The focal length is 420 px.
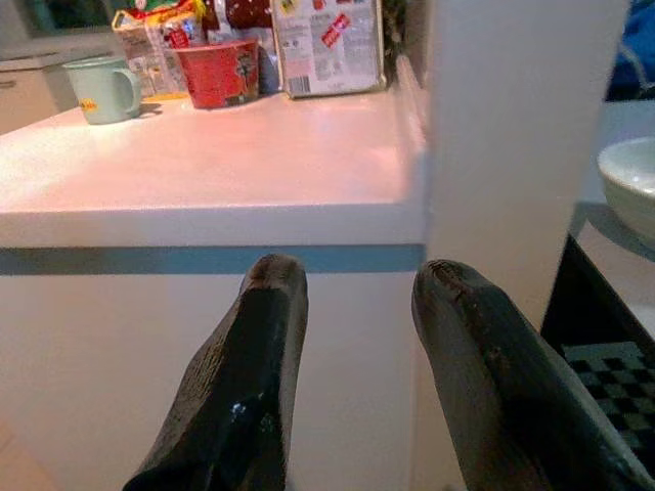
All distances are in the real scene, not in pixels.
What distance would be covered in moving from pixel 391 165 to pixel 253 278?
0.25 metres

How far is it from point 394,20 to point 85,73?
410 mm

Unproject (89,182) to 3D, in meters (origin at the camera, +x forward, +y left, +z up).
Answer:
(0.366, 0.212, 0.051)

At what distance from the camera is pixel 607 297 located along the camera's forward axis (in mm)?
282

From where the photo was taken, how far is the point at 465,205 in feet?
0.83

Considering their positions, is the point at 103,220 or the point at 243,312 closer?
the point at 243,312

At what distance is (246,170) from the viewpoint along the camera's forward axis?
349 mm

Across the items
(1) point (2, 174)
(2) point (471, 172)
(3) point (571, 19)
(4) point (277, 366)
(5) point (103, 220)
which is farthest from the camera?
(1) point (2, 174)

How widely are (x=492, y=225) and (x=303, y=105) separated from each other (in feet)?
1.12

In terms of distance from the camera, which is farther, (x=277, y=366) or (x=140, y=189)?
(x=140, y=189)

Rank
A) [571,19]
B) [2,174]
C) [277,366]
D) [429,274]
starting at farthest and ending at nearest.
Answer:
[2,174], [571,19], [429,274], [277,366]

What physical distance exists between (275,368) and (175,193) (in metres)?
0.28

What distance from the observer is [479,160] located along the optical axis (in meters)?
0.24

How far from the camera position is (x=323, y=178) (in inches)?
12.26

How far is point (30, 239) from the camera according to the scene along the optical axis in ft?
1.07

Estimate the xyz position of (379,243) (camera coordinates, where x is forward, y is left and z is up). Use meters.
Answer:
(0.276, -0.035, -0.003)

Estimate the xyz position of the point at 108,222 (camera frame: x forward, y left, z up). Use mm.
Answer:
(306, 163, 12)

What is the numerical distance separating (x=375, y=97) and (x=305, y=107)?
0.291 feet

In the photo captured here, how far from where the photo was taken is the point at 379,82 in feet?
1.77

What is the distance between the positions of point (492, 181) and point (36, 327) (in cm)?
42.6

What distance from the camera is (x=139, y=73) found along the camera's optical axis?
669 mm

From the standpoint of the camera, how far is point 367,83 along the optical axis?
0.54 m
